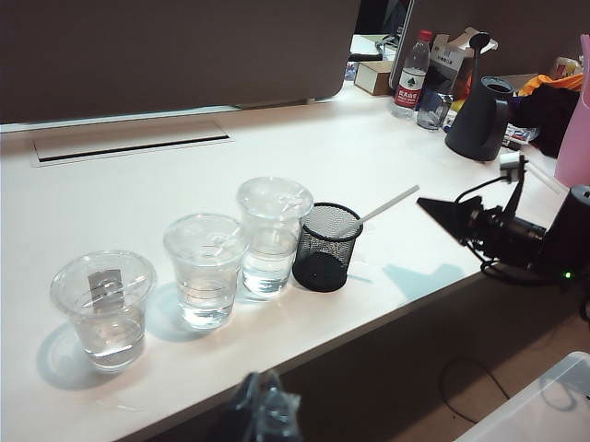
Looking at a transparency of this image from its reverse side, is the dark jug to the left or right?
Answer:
Left
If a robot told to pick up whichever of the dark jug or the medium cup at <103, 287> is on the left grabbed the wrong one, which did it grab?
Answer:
The dark jug
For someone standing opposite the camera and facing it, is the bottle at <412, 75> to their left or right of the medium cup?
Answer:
Left
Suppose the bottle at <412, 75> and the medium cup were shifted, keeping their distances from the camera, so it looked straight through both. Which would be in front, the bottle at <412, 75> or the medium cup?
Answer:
The medium cup
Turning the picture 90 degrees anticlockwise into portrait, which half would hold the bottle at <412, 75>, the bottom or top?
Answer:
Top
